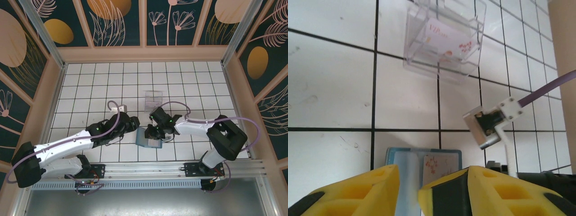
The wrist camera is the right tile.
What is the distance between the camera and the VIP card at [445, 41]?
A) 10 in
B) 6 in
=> A
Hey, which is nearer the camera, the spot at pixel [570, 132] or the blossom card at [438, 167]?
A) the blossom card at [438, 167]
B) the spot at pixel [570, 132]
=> A
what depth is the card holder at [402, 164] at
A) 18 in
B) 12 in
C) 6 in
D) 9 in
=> D
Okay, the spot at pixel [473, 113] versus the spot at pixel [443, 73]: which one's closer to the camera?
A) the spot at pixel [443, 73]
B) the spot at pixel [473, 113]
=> B
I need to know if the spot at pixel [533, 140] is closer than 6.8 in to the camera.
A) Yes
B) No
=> B
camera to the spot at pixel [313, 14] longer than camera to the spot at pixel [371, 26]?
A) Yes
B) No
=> B
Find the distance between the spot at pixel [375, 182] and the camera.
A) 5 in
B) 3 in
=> B
